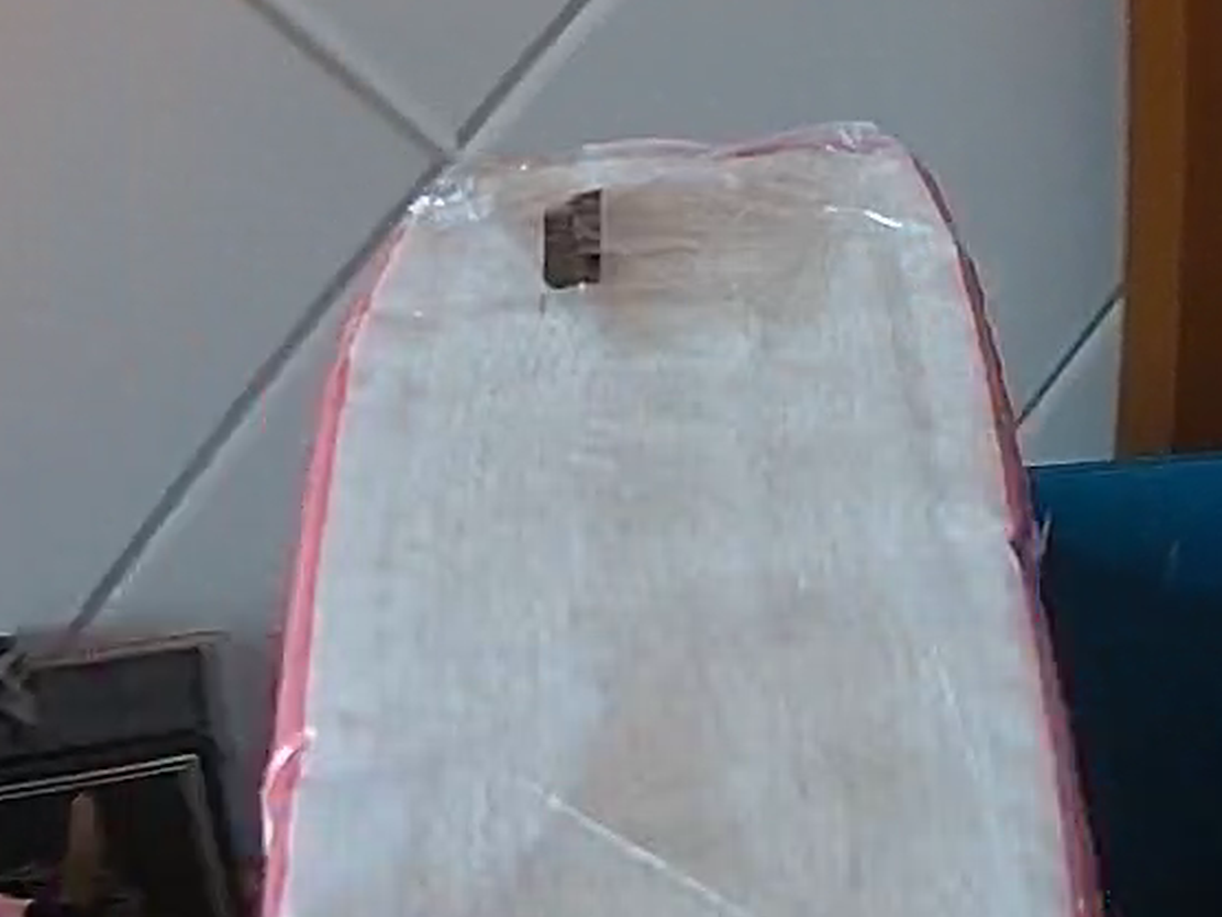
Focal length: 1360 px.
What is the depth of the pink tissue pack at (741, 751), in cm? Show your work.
Physical span ≈ 5.2 cm
Opposite edges: (263, 785), (1068, 728)
Span in the image = √((1068 − 263)² + (785 − 728)²) = 807 px
Depth = focal length × physical span ÷ span in the image = 1360 × 5.2 ÷ 807 = 8.8 cm
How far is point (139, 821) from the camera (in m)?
0.64
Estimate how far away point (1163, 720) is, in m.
0.66
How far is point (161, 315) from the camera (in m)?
0.72
